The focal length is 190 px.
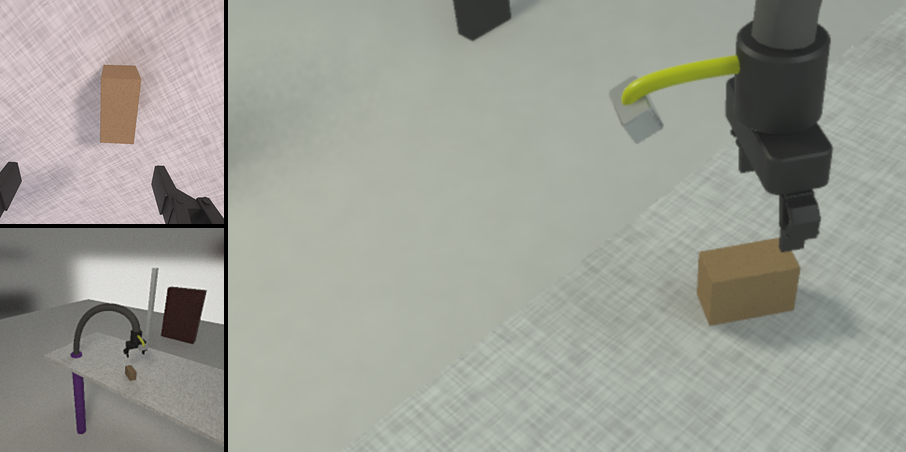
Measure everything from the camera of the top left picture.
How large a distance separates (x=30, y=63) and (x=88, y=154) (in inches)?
6.94

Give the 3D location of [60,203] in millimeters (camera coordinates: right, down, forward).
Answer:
(-108, 194, 389)

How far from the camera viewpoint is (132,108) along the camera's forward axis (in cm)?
21.5

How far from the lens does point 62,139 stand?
0.31 m

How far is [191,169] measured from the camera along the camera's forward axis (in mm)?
338

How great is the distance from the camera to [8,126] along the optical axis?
30.1 centimetres

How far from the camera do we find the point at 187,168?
1.107 feet

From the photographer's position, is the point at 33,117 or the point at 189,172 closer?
the point at 33,117

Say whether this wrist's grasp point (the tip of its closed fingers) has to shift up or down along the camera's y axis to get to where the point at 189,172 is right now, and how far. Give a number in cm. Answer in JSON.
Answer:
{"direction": "down", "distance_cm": 6.3}

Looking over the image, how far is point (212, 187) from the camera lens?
35.9 centimetres

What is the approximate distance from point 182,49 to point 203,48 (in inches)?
1.02

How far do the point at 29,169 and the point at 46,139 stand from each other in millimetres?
84

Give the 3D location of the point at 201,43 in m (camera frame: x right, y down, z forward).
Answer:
(0.112, -0.085, 0.241)

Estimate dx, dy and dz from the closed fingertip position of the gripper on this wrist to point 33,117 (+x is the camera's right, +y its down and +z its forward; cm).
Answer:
(-10.6, -3.8, 15.3)

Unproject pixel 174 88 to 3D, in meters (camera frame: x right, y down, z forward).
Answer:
(0.088, -0.033, 0.269)

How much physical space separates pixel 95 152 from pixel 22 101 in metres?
0.15

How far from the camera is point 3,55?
24.7cm

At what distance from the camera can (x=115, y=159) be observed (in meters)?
0.33

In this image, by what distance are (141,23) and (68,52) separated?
101 mm

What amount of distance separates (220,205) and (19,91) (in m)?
0.43

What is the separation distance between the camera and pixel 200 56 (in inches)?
9.78
